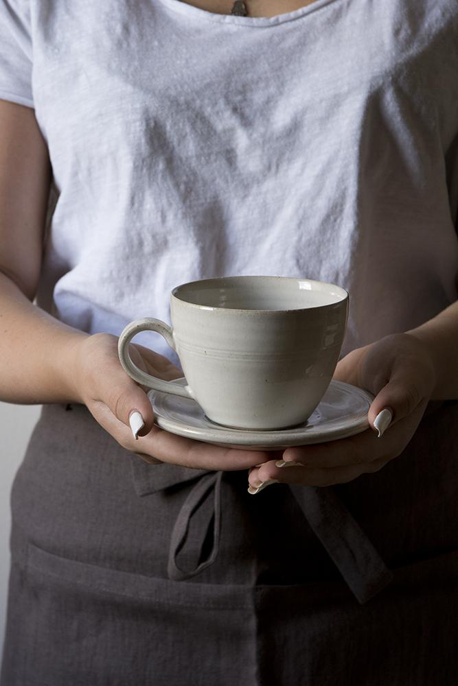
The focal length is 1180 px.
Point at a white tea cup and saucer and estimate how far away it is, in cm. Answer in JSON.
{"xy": [254, 364], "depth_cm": 79.9}
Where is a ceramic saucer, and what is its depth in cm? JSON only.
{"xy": [316, 429], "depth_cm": 79.8}
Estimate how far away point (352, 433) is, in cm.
80.3
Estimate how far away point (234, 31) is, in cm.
100.6
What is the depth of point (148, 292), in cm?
101.1
